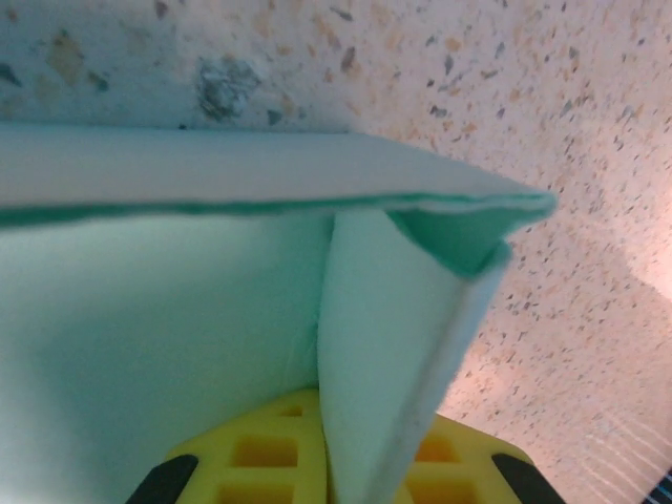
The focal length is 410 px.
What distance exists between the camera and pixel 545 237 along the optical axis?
0.381 feet

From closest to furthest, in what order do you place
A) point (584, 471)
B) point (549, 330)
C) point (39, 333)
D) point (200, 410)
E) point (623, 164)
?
point (39, 333), point (200, 410), point (623, 164), point (549, 330), point (584, 471)

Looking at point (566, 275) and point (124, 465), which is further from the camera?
point (566, 275)

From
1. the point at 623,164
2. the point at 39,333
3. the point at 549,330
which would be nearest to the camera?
the point at 39,333

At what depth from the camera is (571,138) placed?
0.10m

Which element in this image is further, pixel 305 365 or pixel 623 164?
pixel 623 164

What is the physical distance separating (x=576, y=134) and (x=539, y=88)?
0.02 m

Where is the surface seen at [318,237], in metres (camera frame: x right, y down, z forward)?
(-0.003, -0.003, 0.074)

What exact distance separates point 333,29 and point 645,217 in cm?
14.0

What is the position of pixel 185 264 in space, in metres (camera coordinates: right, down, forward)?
(-0.024, 0.001, 0.065)

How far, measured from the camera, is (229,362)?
0.255 feet

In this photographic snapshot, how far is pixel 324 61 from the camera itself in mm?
62

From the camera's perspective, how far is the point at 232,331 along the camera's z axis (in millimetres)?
75

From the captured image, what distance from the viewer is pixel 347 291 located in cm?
6.7

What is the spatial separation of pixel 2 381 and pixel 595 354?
0.20 metres

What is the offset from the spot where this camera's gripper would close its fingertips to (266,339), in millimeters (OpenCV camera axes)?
(-15, -19, -14)

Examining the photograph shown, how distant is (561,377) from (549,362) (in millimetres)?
20

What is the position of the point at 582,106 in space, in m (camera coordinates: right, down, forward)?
(0.059, -0.036, 0.099)

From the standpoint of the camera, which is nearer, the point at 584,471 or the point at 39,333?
the point at 39,333

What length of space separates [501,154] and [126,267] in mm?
78

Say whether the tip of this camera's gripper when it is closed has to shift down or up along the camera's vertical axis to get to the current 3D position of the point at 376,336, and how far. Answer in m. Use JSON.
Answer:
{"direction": "up", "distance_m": 0.024}

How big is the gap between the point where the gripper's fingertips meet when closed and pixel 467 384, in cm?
5.6

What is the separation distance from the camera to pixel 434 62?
0.07m

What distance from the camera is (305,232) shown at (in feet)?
0.24

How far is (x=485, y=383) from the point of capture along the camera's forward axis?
0.450 ft

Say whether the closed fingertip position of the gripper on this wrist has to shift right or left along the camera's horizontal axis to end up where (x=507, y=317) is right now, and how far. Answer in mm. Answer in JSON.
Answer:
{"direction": "right", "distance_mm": 51}

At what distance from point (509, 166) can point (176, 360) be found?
0.268 feet
